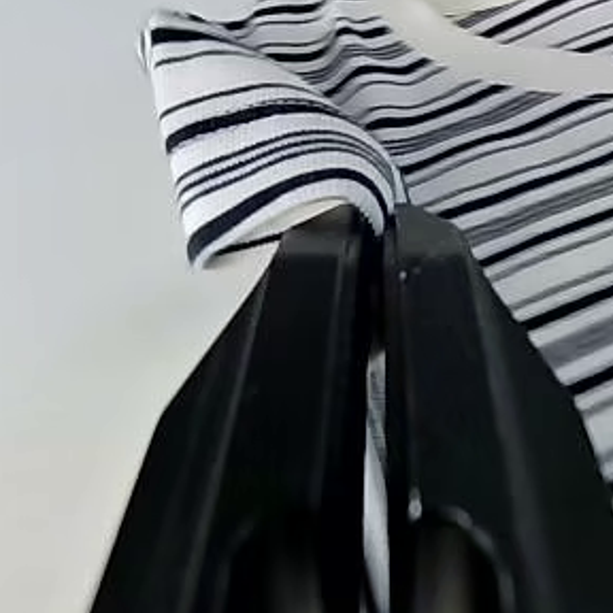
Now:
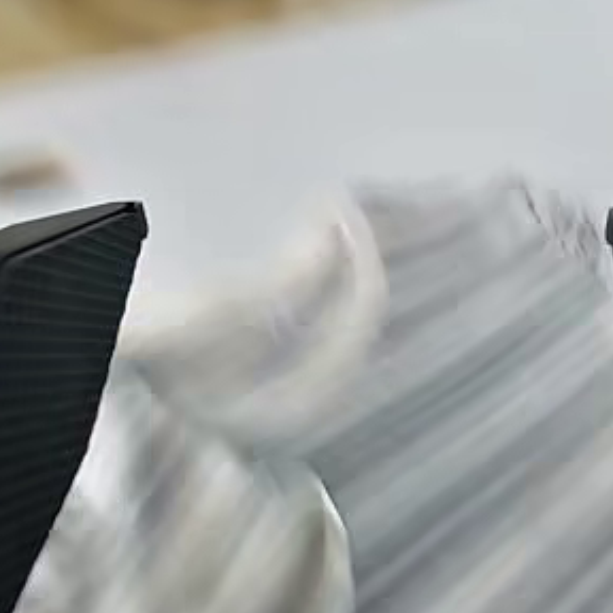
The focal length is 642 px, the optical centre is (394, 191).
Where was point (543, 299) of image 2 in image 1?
out of view
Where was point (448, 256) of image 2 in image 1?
out of view
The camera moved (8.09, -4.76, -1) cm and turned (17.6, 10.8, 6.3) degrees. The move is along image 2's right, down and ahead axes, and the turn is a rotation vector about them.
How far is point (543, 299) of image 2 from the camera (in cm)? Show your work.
Same point in image 1: out of view, so can't triangulate
Depth by eye ≈ 27.1 cm
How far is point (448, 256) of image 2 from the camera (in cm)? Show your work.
Same point in image 1: out of view, so can't triangulate
Depth by eye ≈ 29.0 cm
